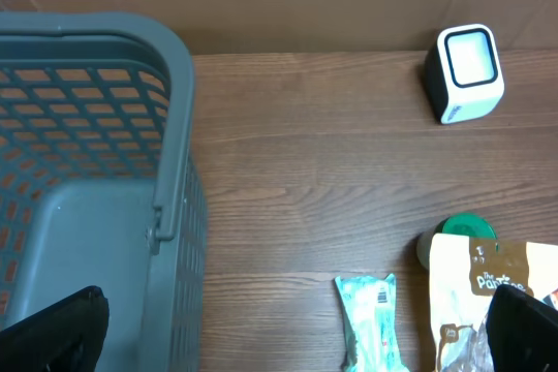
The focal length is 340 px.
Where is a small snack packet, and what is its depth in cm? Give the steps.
Pixel: (366, 292)
Edge pixels: (344, 327), (394, 322)
Apparent size = sqrt((394 - 344)^2 + (327 - 322)^2) = 50 px
Real size ≈ 6.2 cm
Depth = focal length * real size / apparent size = 340 * 6.2 / 50 = 42.2 cm
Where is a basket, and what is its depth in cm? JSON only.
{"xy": [82, 207], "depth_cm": 45.7}
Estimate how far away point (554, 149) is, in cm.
52.2
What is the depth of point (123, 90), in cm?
31.4
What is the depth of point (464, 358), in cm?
38.5
